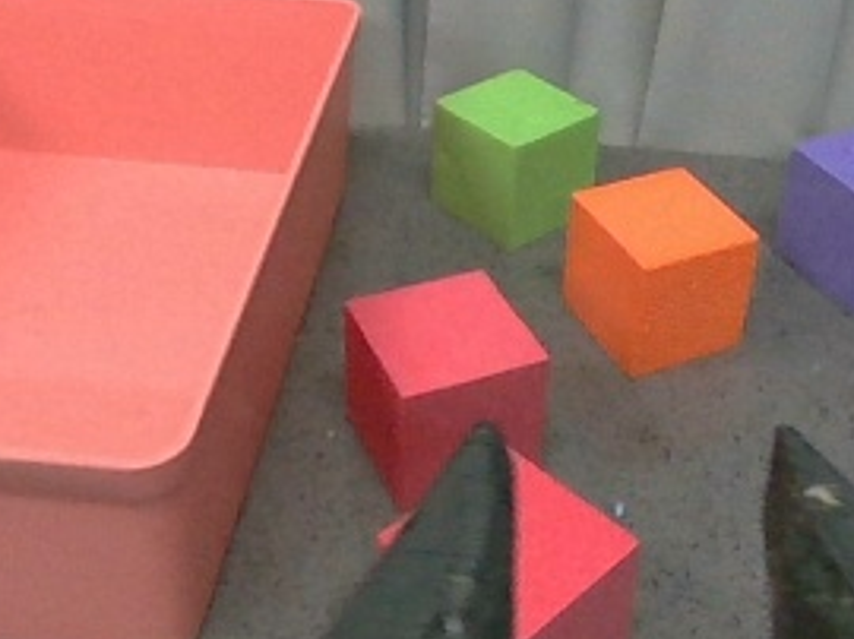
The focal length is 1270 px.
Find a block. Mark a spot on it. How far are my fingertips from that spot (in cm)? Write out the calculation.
Where the fingertips would meet: pixel (632, 466), depth: about 10.2 cm
Block: pixel (665, 264), depth: about 52.2 cm
Forward = object depth - fingertip depth = 52.2 - 10.2 = 42.0 cm
Right of the fingertips: about 5.6 cm
Down from the fingertips: about -0.7 cm
Distance = sqrt(forward^2 + right^2 + down^2) = sqrt(42.0^2 + 5.6^2 + (-0.7)^2) = 42.4 cm
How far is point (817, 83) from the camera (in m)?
0.693
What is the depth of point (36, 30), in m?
0.642
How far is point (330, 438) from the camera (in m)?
0.511
